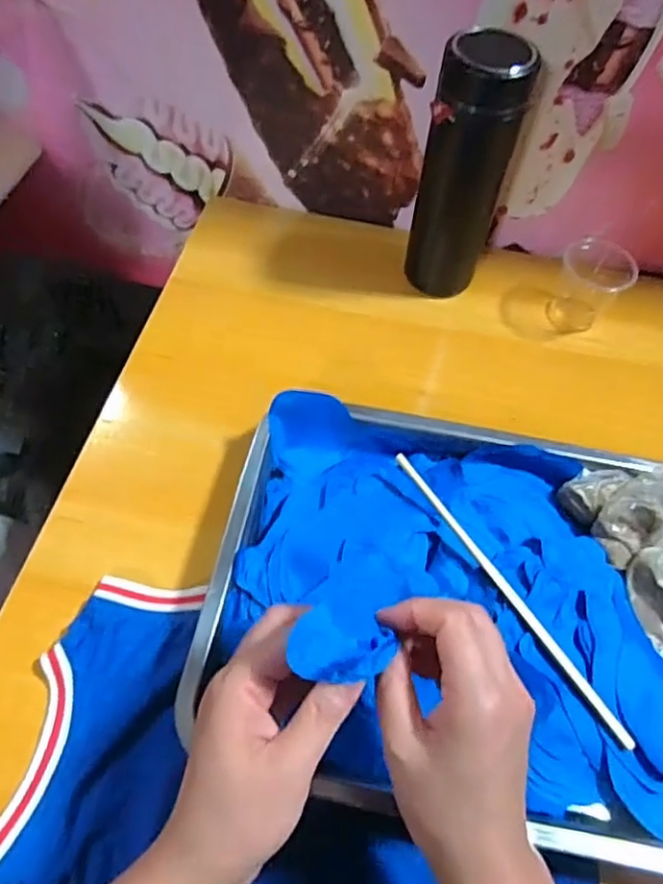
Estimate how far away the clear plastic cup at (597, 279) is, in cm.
57.4
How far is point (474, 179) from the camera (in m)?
0.50
